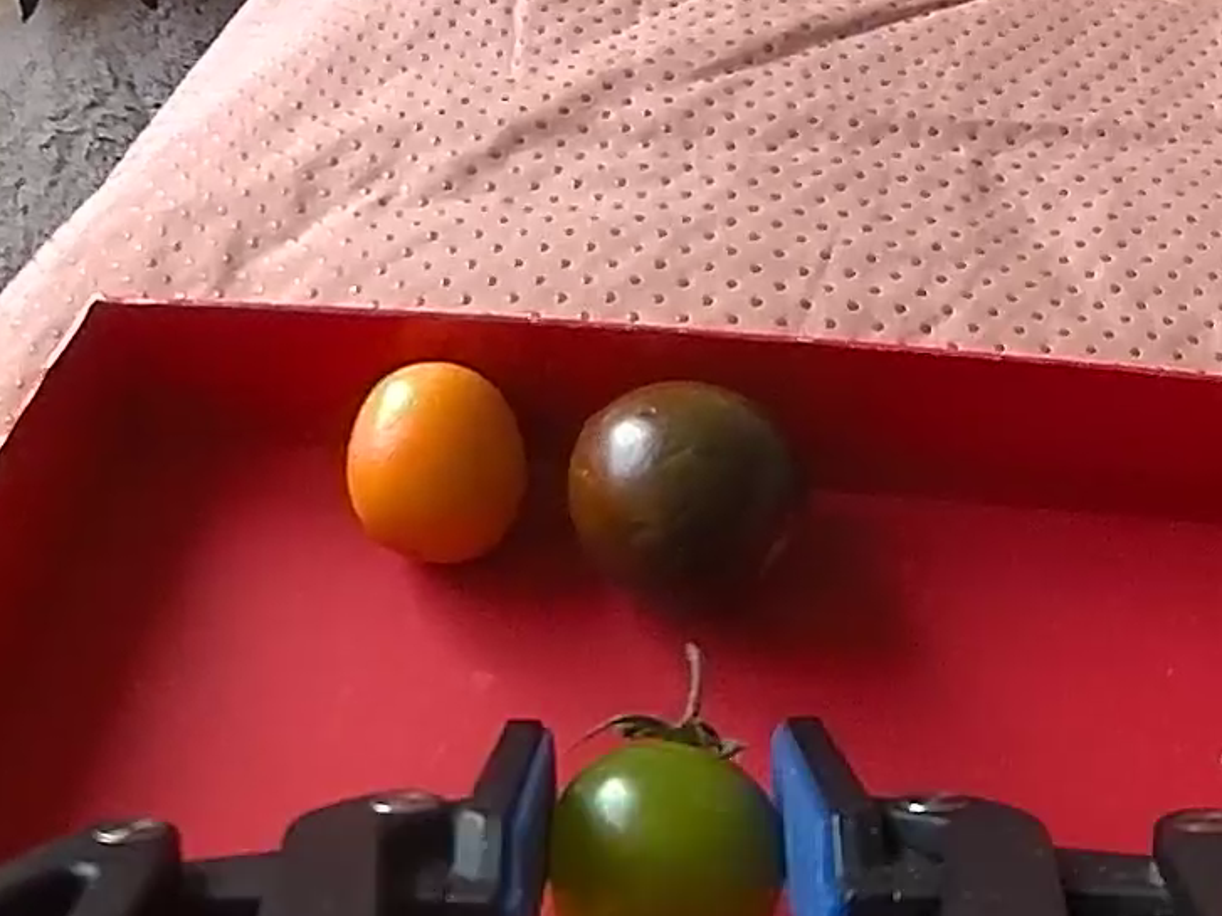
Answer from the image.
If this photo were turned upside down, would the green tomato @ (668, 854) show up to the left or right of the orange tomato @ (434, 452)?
left
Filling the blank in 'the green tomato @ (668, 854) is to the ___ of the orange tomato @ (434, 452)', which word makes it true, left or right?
right
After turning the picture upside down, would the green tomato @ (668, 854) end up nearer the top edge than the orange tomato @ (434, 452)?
yes
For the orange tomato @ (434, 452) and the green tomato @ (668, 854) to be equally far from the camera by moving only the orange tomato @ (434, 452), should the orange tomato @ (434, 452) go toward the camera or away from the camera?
toward the camera
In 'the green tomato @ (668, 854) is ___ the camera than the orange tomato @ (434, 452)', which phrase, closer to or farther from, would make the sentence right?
closer to
